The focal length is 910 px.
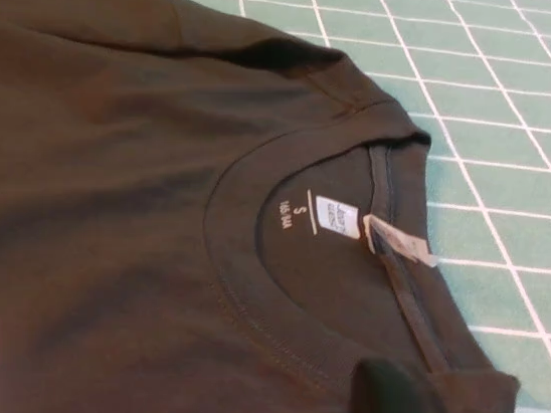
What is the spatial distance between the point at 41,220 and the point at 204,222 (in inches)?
2.36

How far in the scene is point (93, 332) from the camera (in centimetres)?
28.8

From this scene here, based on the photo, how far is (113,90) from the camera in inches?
15.80

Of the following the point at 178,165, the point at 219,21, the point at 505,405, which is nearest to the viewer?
the point at 505,405

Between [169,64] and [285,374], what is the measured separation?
199mm

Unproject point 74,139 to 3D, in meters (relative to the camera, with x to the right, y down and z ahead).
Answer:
(-0.084, -0.028, 0.375)

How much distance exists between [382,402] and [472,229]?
0.336m

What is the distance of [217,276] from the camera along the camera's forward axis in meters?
0.316

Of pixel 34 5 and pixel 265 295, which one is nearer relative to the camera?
pixel 265 295

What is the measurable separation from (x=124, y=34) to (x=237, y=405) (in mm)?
239

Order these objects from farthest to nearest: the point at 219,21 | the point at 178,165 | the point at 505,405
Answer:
the point at 219,21 > the point at 178,165 > the point at 505,405

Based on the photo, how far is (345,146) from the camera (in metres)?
0.399

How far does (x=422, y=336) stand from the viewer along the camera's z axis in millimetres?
308

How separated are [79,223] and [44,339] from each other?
57 mm

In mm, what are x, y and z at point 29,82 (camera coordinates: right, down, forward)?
(-114, -58, 413)

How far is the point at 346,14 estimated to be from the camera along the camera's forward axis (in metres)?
0.598

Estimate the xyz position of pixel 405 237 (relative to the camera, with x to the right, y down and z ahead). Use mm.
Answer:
(48, 11, 345)

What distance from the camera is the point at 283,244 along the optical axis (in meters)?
0.335

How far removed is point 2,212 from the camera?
0.325 meters

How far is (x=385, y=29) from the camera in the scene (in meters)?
0.592

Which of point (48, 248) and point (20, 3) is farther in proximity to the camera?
point (20, 3)

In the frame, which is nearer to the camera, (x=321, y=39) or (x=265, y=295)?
(x=265, y=295)
